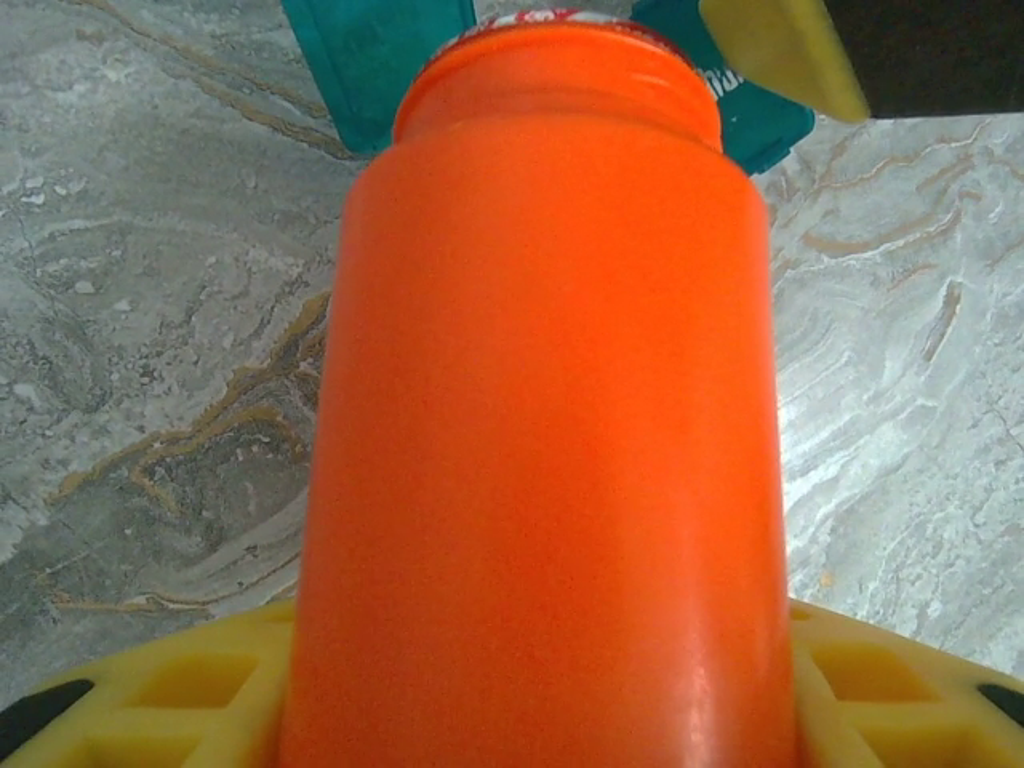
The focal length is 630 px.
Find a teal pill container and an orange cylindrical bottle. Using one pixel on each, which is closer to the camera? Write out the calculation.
Teal pill container: pixel (360, 64), depth ≈ 9.3 cm
Orange cylindrical bottle: pixel (544, 432), depth ≈ 5.3 cm
Depths: 5.3 < 9.3
Closer to the camera: orange cylindrical bottle
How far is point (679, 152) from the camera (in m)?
0.061
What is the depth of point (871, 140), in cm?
16.2
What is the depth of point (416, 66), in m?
0.099
